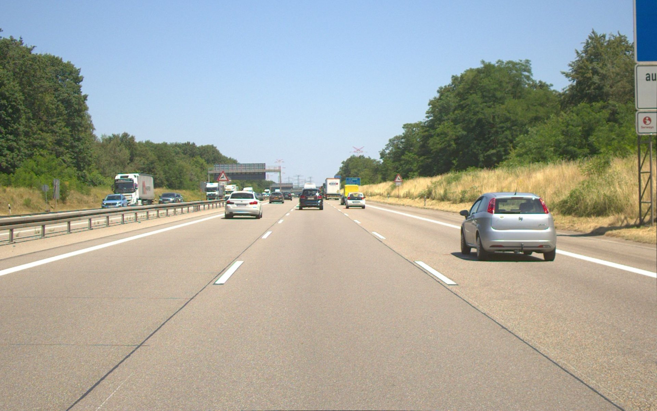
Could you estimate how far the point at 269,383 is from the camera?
924 cm

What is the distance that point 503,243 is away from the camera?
2372cm

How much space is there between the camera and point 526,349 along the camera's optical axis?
36.8 feet

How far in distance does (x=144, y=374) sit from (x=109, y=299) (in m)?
6.48

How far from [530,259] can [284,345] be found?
14837 mm

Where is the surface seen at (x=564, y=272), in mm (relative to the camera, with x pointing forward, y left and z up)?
(21619, -4394, -1295)

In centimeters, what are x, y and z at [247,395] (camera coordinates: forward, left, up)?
(866, 58, -142)

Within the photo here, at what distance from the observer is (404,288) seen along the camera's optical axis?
1802 centimetres

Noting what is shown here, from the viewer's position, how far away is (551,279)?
64.8 ft

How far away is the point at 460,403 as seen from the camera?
27.8 feet

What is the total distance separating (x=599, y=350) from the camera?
11.2 metres

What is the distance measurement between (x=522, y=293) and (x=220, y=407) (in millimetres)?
9858

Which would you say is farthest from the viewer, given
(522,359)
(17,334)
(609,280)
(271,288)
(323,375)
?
(609,280)

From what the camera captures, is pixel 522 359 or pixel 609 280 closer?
pixel 522 359

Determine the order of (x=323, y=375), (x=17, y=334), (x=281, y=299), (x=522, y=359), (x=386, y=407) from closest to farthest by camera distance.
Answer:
(x=386, y=407), (x=323, y=375), (x=522, y=359), (x=17, y=334), (x=281, y=299)

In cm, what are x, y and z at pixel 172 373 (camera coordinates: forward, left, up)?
(974, 127, -142)

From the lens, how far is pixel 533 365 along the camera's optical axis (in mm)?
10230

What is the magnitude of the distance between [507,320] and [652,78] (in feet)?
88.1

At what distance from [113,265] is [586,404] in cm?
1564

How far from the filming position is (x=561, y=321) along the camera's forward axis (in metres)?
13.5

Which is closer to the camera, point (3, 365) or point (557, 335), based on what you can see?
point (3, 365)

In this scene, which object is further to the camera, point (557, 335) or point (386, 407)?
point (557, 335)

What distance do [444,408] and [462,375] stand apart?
1531mm
